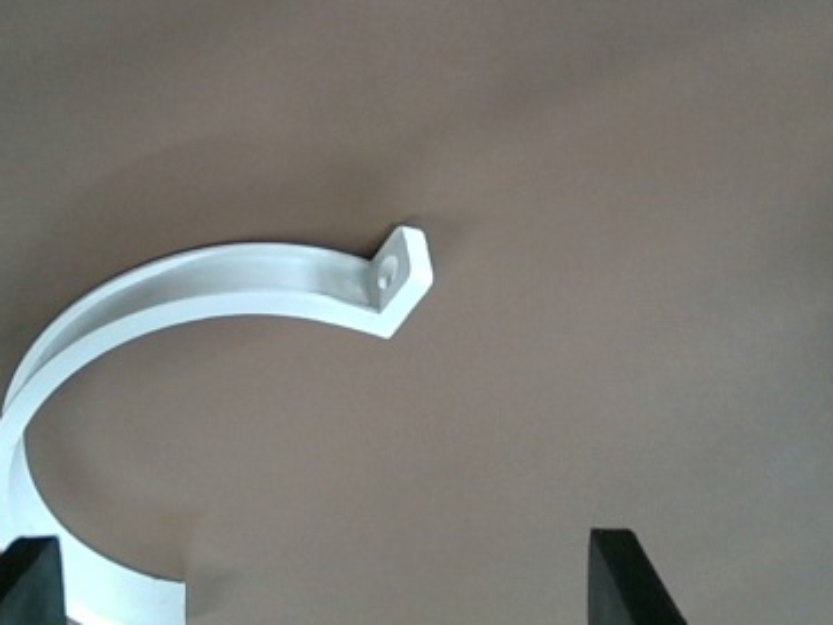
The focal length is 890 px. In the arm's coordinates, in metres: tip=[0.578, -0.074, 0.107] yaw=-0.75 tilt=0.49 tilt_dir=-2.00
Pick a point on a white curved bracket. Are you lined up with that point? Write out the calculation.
White curved bracket: pixel (140, 319)
Going straight down, the gripper lands at: (284, 223)
Error right in the image ≈ -0.041 m
Error up in the image ≈ -0.011 m
Image right, in the arm's axes = (cos(yaw), sin(yaw)) = (cos(-0.75), sin(-0.75)) = (0.732, -0.682)
Image up, in the arm's axes = (-sin(yaw), cos(yaw)) = (0.682, 0.732)
Move = error right × image right + error up × image up = -0.041 × (0.732, -0.682) + (-0.011) × (0.682, 0.732) = (-0.038, 0.020) m
New position = tip + move = (0.578, -0.074) + (-0.038, 0.020) = (0.540, -0.054) m
Distance to move = √((-0.038)² + 0.020²) = 0.043 m
Lined up (within 0.02 m)? 0.043 ≥ 0.02, so no
